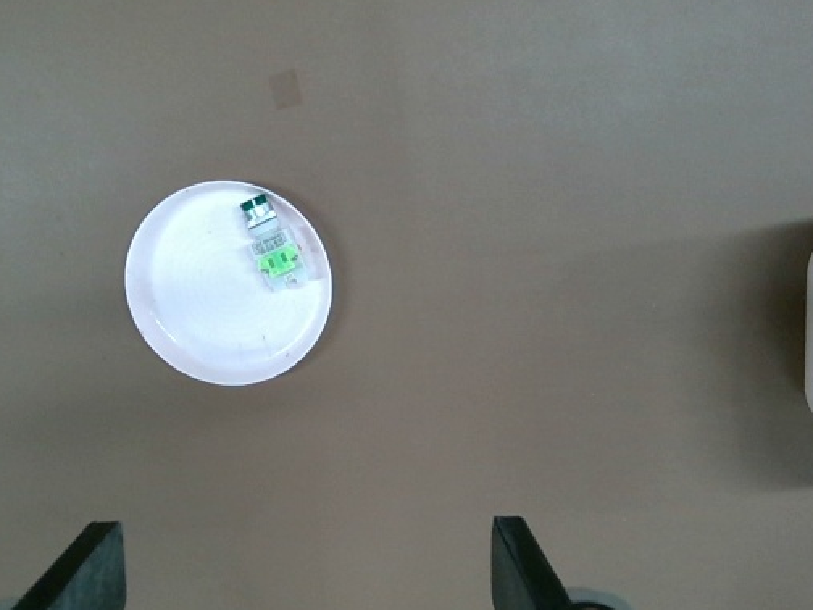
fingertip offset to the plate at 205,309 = 125 mm to the left / 14 mm up / 414 mm forward
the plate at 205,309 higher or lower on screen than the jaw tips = higher
